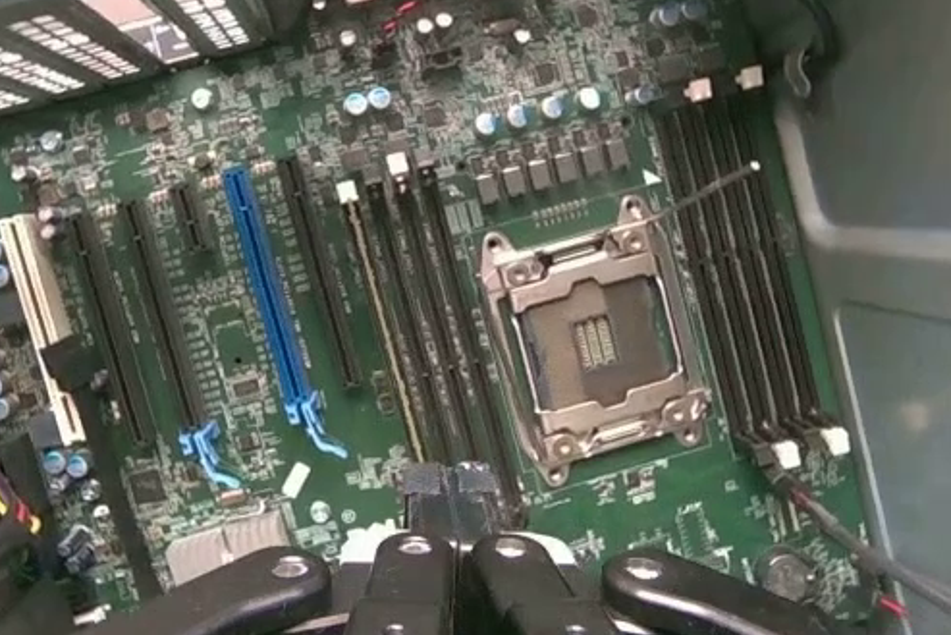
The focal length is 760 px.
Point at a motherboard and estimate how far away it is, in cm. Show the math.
Position in the image: (271, 344)
Opposite edges: (41, 466), (797, 232)
Size in pixels = sqrt((797 - 41)^2 + (466 - 232)^2) = 791 px
True size ≈ 30.9 cm
Depth = focal length * true size / size in pixels = 760 * 30.9 / 791 = 29.7 cm
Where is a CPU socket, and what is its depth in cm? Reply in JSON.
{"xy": [595, 344], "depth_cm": 29.9}
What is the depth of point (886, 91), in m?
0.244
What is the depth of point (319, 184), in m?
0.294
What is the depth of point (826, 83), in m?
0.273
